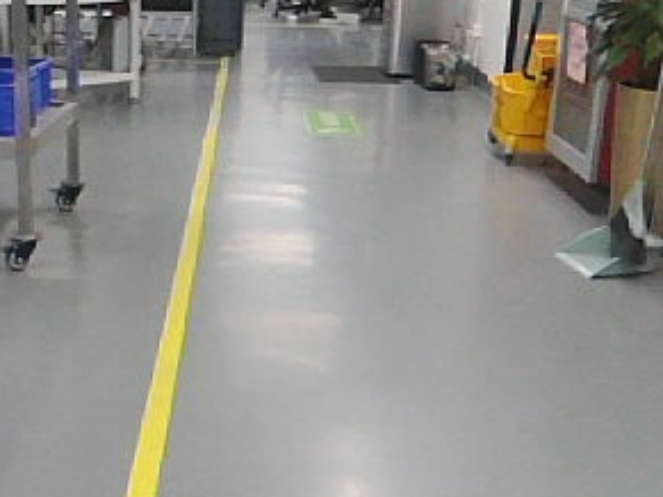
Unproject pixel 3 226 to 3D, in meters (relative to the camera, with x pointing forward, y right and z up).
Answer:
(3.677, -1.092, 0.075)

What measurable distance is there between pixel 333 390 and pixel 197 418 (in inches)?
14.07

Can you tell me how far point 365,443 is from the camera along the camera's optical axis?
2320mm

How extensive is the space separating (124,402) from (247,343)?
470 mm

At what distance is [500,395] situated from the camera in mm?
2622

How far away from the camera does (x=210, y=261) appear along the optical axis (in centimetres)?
345.3

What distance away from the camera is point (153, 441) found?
225.4cm

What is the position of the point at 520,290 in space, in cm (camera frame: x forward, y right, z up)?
(339.7, 55.2, -12.7)

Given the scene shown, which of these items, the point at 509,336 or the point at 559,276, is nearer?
the point at 509,336

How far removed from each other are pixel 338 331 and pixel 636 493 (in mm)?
963

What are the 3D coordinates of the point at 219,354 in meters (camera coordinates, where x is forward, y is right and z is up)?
(2.733, -0.272, -0.260)

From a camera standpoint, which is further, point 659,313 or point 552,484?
point 659,313

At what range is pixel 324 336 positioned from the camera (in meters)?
2.909

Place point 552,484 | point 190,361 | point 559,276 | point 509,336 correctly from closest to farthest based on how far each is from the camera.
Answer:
point 552,484 → point 190,361 → point 509,336 → point 559,276

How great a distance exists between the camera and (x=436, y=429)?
2.420 metres

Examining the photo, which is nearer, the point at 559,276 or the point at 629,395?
the point at 629,395

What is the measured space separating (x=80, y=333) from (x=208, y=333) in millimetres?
326

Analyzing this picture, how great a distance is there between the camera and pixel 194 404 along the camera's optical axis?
2433 mm

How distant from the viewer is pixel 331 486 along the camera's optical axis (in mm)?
2136

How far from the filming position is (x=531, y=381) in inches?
106.74

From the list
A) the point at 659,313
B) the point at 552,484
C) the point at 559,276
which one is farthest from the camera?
the point at 559,276

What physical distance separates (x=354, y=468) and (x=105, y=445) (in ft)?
1.636

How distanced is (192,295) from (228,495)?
3.745 feet
